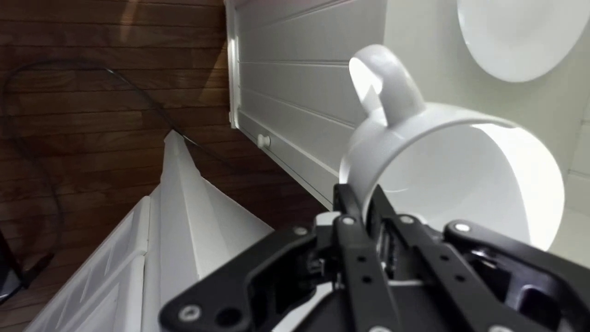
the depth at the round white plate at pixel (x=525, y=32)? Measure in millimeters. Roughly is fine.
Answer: 339 millimetres
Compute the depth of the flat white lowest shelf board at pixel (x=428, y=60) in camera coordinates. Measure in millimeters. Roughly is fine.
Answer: 311 millimetres
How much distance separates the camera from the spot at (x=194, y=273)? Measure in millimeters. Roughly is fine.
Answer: 320 millimetres
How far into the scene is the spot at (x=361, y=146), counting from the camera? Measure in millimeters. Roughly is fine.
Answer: 177 millimetres
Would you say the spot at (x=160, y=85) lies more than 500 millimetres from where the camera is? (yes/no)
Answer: yes
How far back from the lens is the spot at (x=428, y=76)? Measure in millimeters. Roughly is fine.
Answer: 315 millimetres
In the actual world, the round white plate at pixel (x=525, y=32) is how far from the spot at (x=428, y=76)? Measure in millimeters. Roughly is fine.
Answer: 120 millimetres
